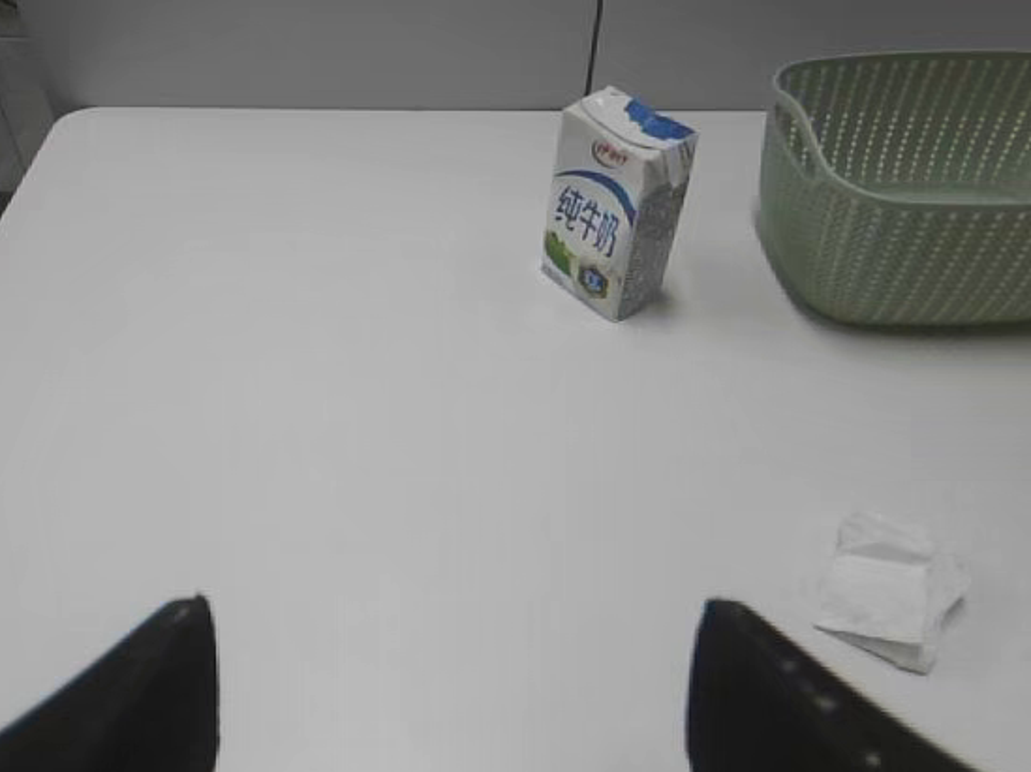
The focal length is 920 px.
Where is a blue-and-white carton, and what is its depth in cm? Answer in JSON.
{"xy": [615, 201], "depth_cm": 47.6}
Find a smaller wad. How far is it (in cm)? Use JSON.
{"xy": [892, 592], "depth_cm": 38.4}
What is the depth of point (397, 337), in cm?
51.3
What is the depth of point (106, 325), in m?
0.519
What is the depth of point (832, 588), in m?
0.395
